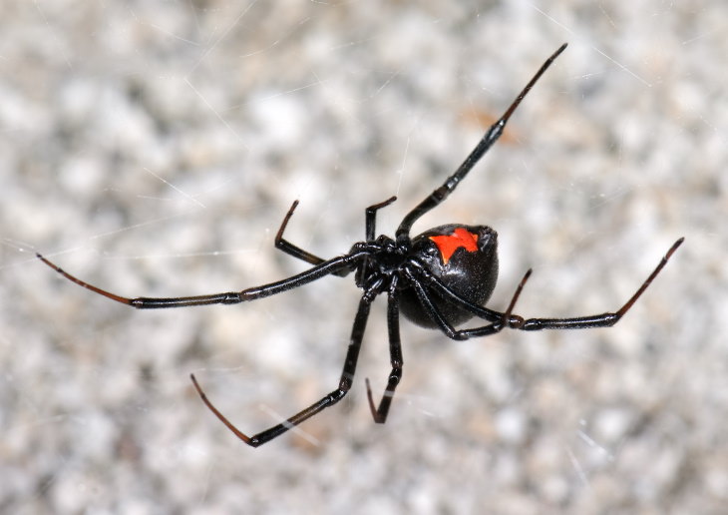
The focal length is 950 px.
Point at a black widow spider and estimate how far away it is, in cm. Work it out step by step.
Location: (406, 278)
Endpoints: (67, 278), (680, 239)
Size in pixels = √((680 - 67)² + (278 - 239)²) = 614 px
Actual size ≈ 3.9 cm
Distance = focal length · actual size / size in pixels = 950 · 3.9 / 614 = 6.0 cm
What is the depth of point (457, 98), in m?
0.081
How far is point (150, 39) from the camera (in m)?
0.079
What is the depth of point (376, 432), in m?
0.082
